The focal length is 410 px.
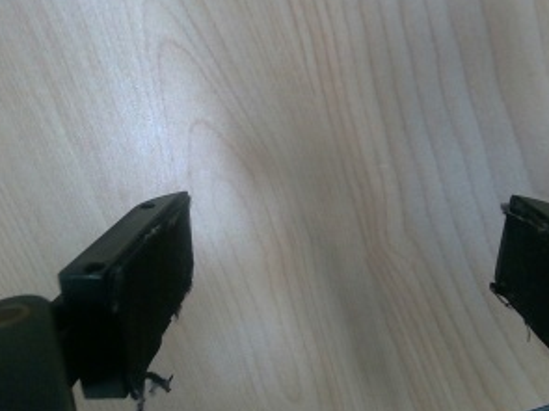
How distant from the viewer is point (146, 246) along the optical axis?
0.256 feet

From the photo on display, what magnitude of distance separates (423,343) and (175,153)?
12.8cm

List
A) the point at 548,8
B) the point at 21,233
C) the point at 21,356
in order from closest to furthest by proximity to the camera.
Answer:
the point at 21,356 → the point at 548,8 → the point at 21,233

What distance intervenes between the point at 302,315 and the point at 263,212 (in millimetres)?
46

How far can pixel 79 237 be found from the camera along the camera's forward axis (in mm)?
159

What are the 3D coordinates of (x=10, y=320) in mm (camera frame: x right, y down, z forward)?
(-41, 18, 65)

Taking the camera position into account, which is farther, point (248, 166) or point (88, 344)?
point (248, 166)

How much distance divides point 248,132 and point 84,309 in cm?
9.5

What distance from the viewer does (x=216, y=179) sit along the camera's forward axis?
15.3 cm

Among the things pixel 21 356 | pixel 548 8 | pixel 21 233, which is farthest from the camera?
pixel 21 233

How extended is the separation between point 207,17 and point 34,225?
0.101 meters

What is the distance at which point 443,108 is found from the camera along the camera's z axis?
0.146 meters

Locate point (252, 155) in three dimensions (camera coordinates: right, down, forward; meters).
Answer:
(-0.008, -0.019, 0.151)

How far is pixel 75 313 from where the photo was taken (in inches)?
2.66

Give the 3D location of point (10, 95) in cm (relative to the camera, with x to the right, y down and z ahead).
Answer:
(-9.3, -3.9, 14.8)

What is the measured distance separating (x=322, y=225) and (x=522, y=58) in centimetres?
9.7

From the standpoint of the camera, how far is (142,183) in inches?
6.07

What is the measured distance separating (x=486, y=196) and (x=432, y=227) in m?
0.024

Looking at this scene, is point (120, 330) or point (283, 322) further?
point (283, 322)

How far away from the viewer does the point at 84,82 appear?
0.480 feet

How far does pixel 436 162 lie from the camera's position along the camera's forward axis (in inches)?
5.93

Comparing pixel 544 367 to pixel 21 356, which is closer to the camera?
pixel 21 356

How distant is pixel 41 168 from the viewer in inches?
6.04
